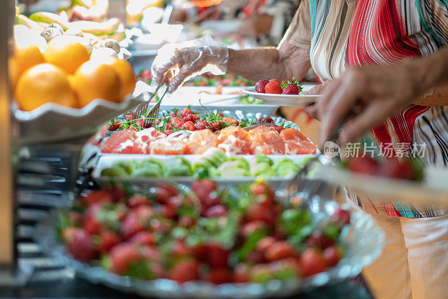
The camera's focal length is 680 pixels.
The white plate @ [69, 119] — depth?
85.1 cm
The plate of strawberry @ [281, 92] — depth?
139.0 cm
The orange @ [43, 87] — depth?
87.2 cm
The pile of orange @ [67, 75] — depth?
91.9 cm
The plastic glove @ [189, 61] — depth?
155.7 cm
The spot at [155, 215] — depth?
82.4 cm
